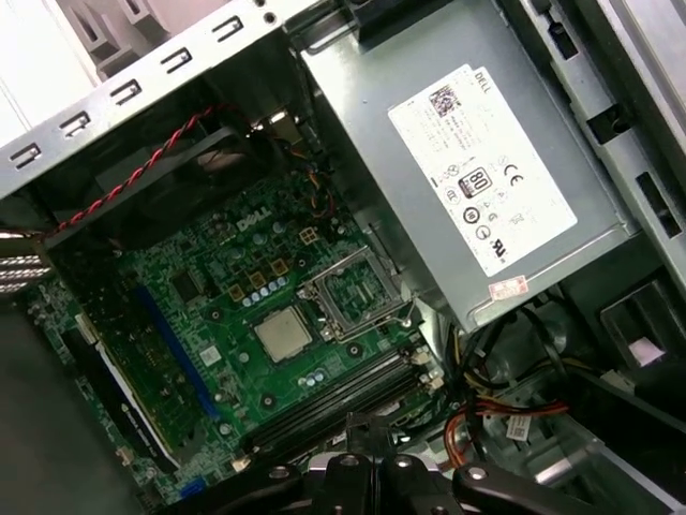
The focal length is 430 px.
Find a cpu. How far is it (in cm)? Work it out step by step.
Pixel: (282, 337)
Opposite edges: (271, 313), (295, 355)
Size in the image = sqrt((295 - 271)^2 + (355 - 313)^2) = 48 px
Physical size: about 3.6 cm
Distance = focal length * physical size / size in the image = 430 * 3.6 / 48 = 32.2 cm
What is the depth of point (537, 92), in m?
0.167
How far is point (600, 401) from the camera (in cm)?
26.6
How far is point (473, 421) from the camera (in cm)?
27.0
